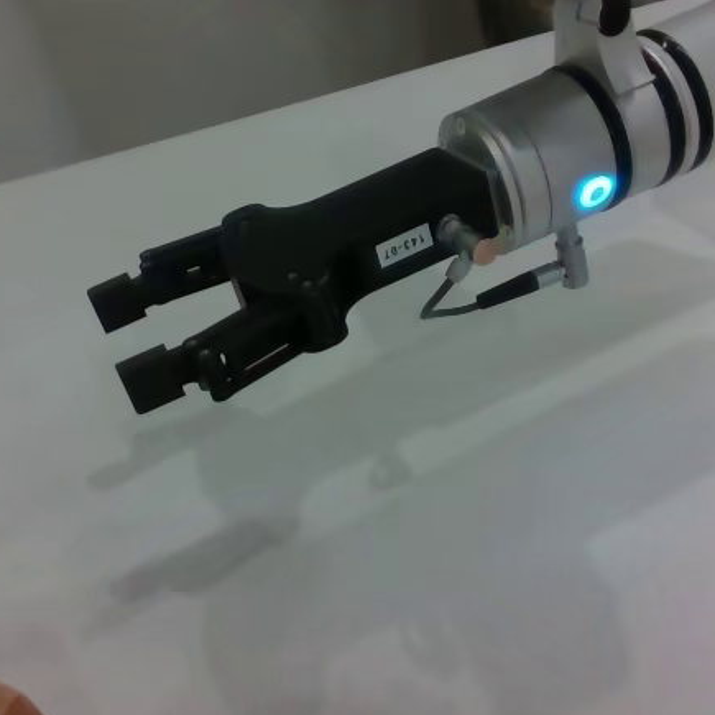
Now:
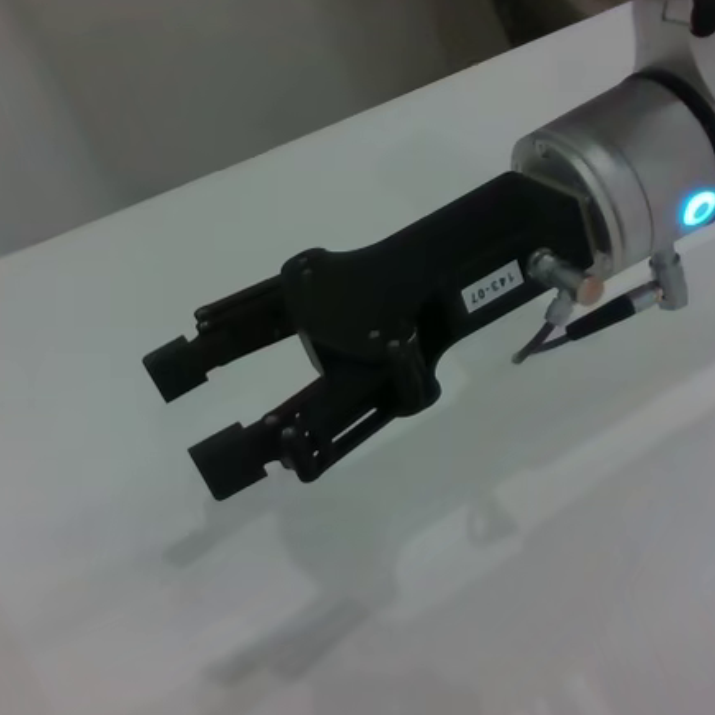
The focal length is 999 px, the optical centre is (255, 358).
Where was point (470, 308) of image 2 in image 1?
[383, 263]
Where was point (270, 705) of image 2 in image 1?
[169, 615]
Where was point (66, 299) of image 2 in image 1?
[30, 243]
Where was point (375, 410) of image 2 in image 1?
[287, 345]
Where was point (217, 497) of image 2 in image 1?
[139, 411]
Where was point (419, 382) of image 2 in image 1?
[329, 323]
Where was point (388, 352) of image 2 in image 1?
[301, 290]
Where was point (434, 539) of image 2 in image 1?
[338, 482]
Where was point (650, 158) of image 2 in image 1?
[553, 142]
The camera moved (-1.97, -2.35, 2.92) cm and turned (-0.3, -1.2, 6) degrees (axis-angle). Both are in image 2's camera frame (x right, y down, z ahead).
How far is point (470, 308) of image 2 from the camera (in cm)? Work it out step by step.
Same point in image 1: (383, 263)
Lens distortion: small
Without the rotation = (383, 263) rotated by (0.3, 1.2, -6) degrees = (393, 243)
Parallax in x = 393 − 470 = -77 px
Pixels from centre = 393 − 255 = 138 px
Depth = (focal length × move right − pixels from centre × move ahead) / parallax = (999 × (-1.97) − 138 × 2.92) / (-77) = (-1968.03 − 402.96) / (-77) = -2370.99 / (-77) = 30.8 cm
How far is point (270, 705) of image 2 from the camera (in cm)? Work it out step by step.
Same point in image 1: (169, 615)
Lens distortion: small
Without the rotation = (169, 615) rotated by (0.3, 1.2, -6) degrees = (217, 616)
Parallax in y = 616 − 705 = -89 px
Pixels from centre = 616 − 358 = 258 px
Depth = (focal length × move down − pixels from centre × move ahead) / parallax = (999 × (-2.35) − 258 × 2.92) / (-89) = (-2347.65 − 753.36) / (-89) = -3101.01 / (-89) = 34.8 cm
